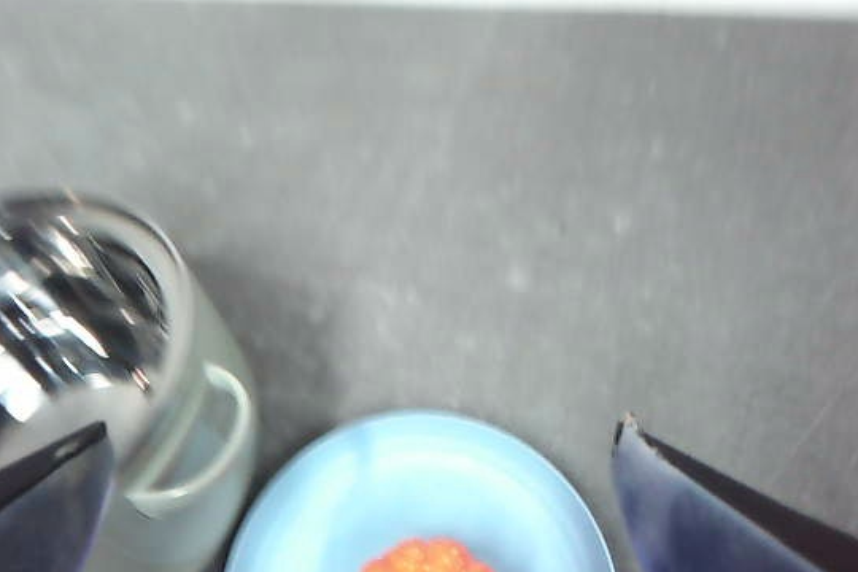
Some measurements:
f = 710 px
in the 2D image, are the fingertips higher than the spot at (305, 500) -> Yes.
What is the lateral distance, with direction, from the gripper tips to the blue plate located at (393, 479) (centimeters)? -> Roughly 1.7 centimeters to the right.
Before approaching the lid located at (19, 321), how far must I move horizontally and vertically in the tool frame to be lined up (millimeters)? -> You'd move 215 millimeters to the left and 101 millimeters down.
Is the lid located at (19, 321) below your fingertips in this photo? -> No.
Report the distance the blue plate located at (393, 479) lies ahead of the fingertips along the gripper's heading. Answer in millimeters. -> Approximately 240 millimeters.
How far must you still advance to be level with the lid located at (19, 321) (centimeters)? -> About 30.0 centimeters.
